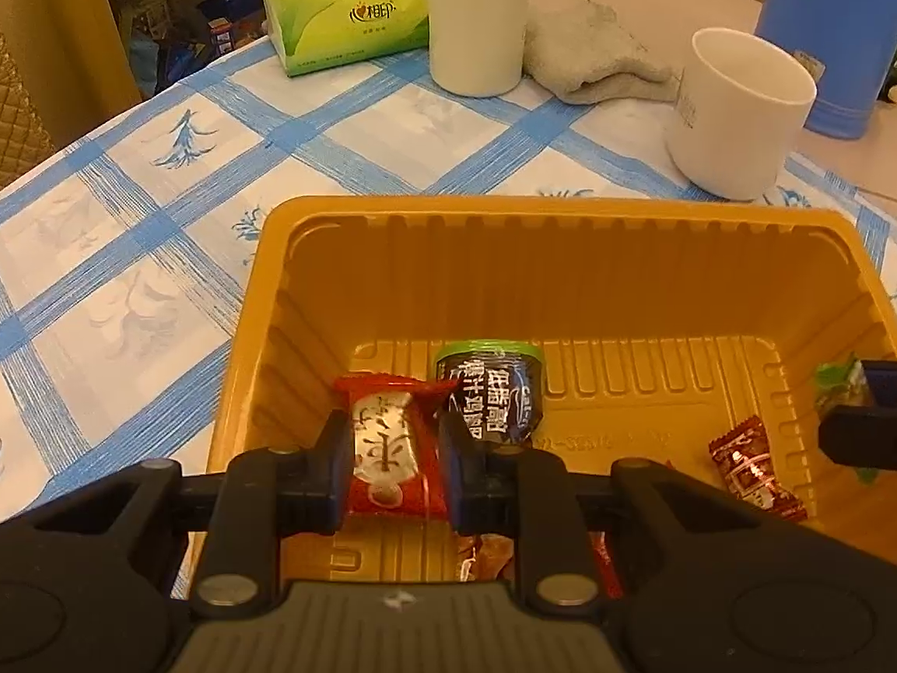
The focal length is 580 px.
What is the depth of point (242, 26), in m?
0.997
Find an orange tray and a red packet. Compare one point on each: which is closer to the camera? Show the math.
Orange tray: pixel (674, 321), depth ≈ 25.5 cm
Red packet: pixel (389, 409), depth ≈ 21.0 cm
Compare the depths: 21.0 < 25.5
Answer: red packet
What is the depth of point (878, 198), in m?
0.326
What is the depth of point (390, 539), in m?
0.211
